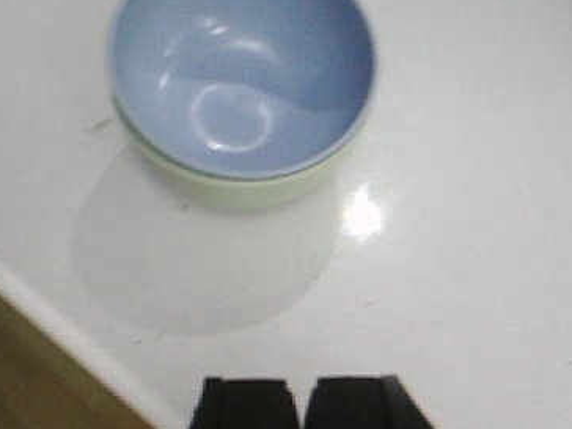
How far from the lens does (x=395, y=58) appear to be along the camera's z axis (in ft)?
1.606

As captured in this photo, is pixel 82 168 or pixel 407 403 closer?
pixel 407 403

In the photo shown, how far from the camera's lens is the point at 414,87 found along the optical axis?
477mm

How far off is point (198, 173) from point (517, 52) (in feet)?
0.809

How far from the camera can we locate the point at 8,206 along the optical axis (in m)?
0.415

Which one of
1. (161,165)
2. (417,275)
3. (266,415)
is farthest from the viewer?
(417,275)

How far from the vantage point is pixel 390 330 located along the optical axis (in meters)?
0.389

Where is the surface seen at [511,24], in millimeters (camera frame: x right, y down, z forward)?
(148, -125, 512)

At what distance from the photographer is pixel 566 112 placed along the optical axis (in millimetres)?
474

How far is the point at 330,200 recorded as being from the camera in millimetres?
428

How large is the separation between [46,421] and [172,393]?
0.814 metres

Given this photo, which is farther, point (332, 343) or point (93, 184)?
point (93, 184)

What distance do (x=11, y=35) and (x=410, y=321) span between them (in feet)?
0.977

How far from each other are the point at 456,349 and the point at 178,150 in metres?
0.176

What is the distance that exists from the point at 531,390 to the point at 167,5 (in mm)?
268

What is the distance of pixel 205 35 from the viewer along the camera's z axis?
1.414 feet

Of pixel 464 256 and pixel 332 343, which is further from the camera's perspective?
pixel 464 256

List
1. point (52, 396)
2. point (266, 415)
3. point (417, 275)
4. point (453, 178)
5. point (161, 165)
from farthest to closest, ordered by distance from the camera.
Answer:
point (52, 396) > point (453, 178) > point (417, 275) > point (161, 165) > point (266, 415)

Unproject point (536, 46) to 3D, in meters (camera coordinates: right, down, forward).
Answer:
(0.162, -0.108, 0.503)

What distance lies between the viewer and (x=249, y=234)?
41.4 centimetres

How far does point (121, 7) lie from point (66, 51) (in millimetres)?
109

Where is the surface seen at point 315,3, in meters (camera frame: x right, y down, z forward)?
(0.016, -0.113, 0.418)

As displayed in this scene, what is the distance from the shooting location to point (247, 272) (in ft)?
1.317
